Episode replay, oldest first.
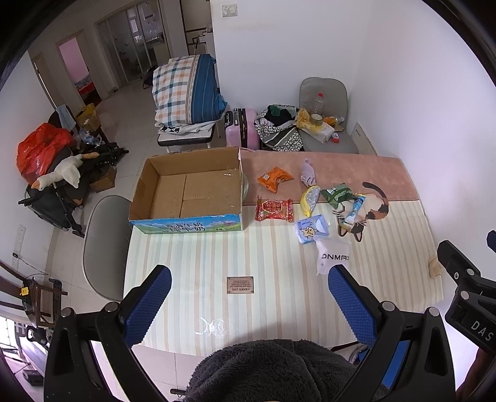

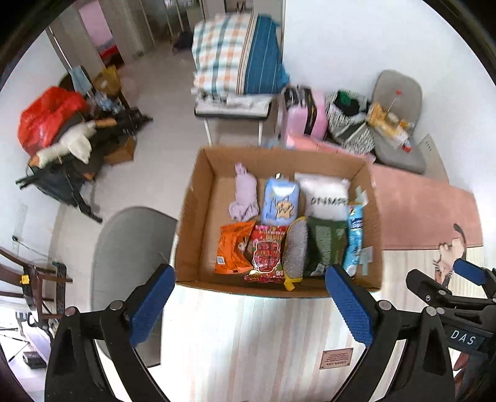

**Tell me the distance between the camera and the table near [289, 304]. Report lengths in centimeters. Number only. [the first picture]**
47.9

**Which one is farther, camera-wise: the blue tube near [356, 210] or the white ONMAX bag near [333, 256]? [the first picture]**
blue tube

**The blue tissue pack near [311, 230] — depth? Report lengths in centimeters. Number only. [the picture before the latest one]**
55.2

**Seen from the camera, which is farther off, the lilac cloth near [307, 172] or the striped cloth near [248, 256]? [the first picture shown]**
lilac cloth

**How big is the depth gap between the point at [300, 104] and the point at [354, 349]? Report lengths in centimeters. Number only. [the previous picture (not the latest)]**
62.8

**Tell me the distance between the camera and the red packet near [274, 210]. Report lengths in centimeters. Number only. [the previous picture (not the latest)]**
58.0

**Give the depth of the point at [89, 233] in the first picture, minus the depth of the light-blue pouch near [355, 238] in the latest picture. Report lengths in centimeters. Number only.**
11.4

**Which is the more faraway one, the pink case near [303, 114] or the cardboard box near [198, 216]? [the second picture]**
pink case

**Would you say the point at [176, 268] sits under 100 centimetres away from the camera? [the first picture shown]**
Yes

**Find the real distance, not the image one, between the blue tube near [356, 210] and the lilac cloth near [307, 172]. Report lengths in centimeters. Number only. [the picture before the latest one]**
21.9

